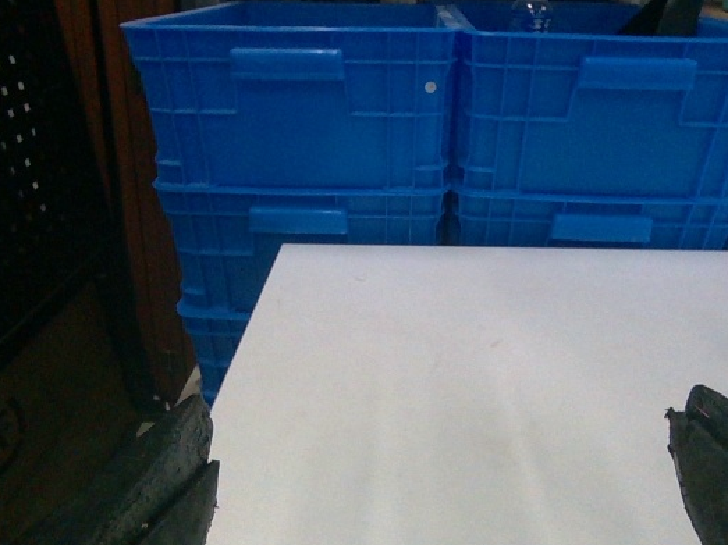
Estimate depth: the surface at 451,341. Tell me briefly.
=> From the lens, the surface at 451,341 is about 0.454 meters away.
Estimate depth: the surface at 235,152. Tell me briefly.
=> From the lens, the surface at 235,152 is about 0.570 meters away.
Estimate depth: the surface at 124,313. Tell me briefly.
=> From the lens, the surface at 124,313 is about 1.106 meters away.
